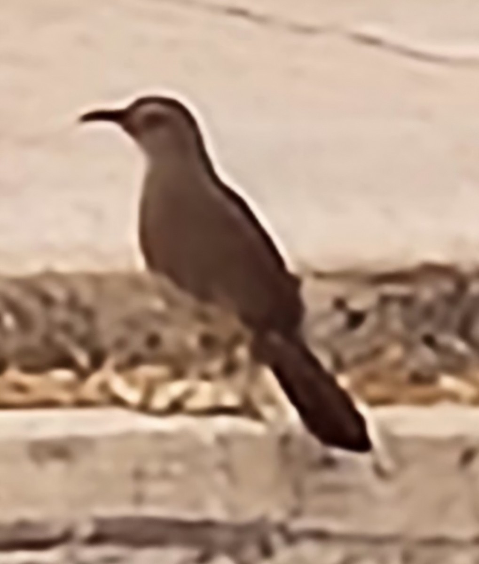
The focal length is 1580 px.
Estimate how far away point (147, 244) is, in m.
0.924
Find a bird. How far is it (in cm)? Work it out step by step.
Pixel: (229, 258)
Edge pixels: (127, 106), (353, 450)
Size in pixels = √((353 - 127)² + (450 - 106)²) = 412 px
Actual size ≈ 24.0 cm
Distance = focal length × actual size / size in pixels = 1580 × 24.0 / 412 = 92.0 cm
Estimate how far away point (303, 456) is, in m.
0.933
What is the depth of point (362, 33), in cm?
93.5
